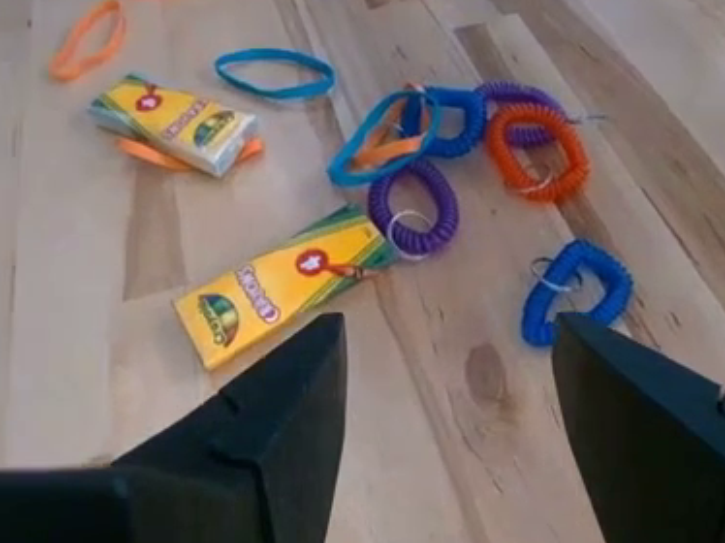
fingertips → the yellow crayon box located at x=245, y=305 (cm) = 18.6
